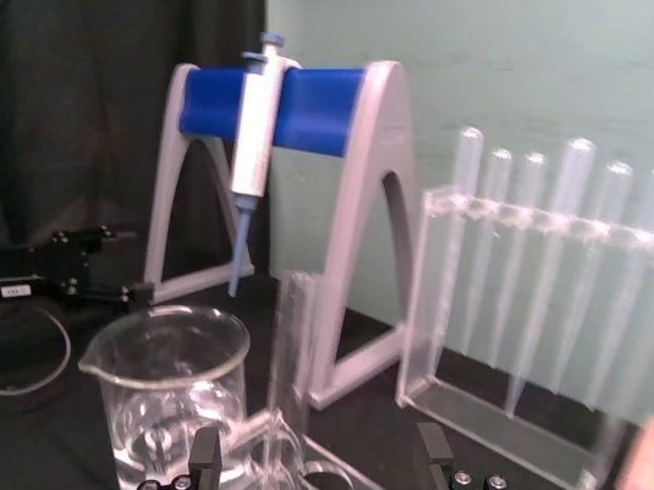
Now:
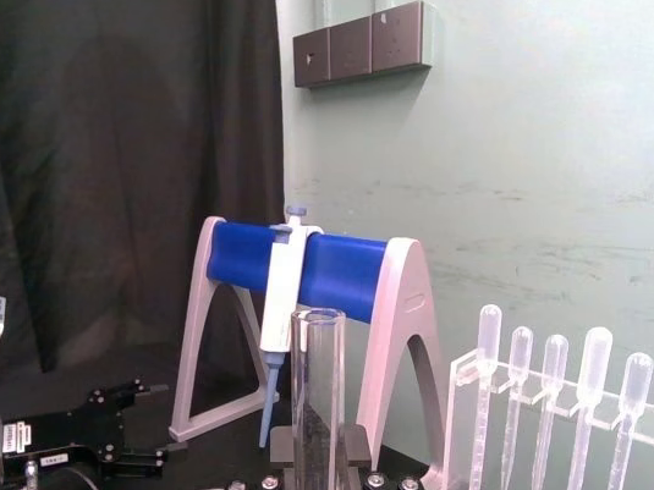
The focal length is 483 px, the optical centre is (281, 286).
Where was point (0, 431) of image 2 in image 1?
out of view
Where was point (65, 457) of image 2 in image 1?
[27, 289]
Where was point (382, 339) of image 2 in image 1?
[355, 170]
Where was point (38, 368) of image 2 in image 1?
[8, 239]
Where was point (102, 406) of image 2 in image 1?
[66, 246]
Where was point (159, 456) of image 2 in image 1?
[125, 292]
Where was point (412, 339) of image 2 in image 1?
[388, 178]
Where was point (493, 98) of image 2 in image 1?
out of view
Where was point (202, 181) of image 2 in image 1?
[178, 49]
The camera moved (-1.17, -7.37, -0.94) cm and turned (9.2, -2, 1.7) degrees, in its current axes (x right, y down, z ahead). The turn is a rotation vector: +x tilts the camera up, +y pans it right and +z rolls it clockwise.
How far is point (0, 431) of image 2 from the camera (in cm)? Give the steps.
In image 1: out of view, so can't triangulate
Depth ~ 39.9 cm
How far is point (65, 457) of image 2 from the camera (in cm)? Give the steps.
In image 1: (27, 289)
Lens distortion: small
Without the rotation = (27, 289) rotated by (-9.2, 2, -1.7) degrees = (46, 374)
Shift in y = 374 - 457 = -83 px
Pixels from centre = 374 - 286 = 88 px
Depth = (focal length * move down - pixels from centre * move ahead) / shift = (483 * (-7.37) - 88 * (-0.94)) / (-83) = (-3559.71 - (-82.72)) / (-83) = -3476.99 / (-83) = 41.9 cm
